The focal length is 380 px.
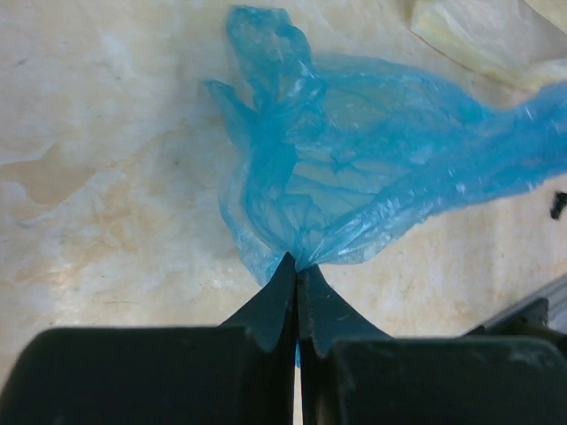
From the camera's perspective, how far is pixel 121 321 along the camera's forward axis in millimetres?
239

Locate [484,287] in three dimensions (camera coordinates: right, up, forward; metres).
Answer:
(0.261, -0.097, 0.484)

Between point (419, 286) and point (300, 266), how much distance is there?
0.32 m

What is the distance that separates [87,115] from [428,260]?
1.132 feet

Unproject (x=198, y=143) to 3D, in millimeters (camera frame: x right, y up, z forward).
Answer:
(-54, 44, 249)

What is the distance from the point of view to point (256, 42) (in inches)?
10.03

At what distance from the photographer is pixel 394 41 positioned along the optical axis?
0.33 m

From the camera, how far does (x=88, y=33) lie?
206 mm

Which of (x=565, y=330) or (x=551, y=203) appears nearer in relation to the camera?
(x=551, y=203)

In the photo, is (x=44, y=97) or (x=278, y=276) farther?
(x=44, y=97)

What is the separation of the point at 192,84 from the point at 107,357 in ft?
0.76

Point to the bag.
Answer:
(361, 169)

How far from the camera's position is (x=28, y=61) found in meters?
0.19

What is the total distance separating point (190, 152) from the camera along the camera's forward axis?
0.25m

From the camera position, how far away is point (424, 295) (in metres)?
0.41

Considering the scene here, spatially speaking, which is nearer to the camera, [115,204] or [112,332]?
[112,332]

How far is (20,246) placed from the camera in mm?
204

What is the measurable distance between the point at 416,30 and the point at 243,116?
0.20 meters
